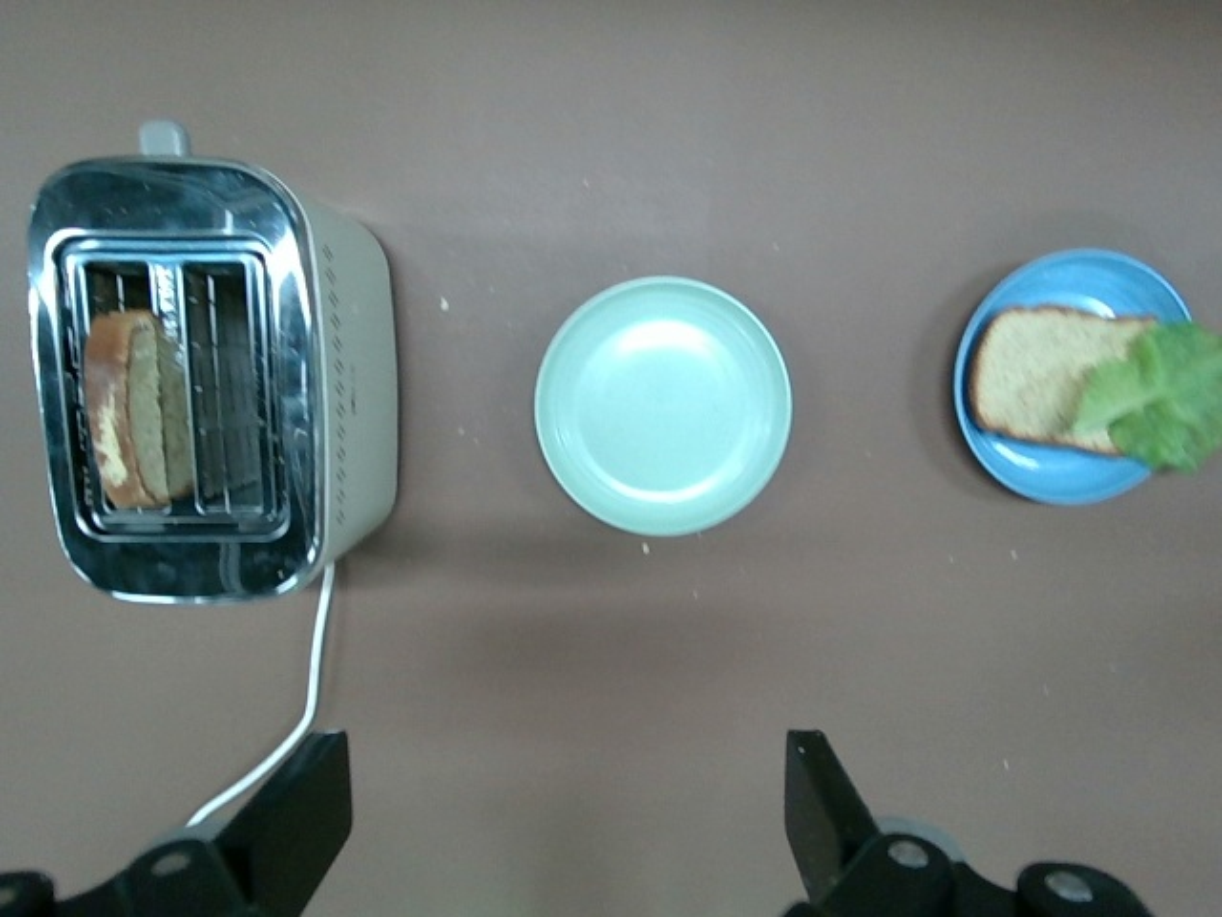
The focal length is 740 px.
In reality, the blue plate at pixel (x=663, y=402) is 0.199 m wide.
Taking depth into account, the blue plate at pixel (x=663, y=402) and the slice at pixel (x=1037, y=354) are 0.297 m apart.
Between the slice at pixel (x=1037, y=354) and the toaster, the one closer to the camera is the toaster.
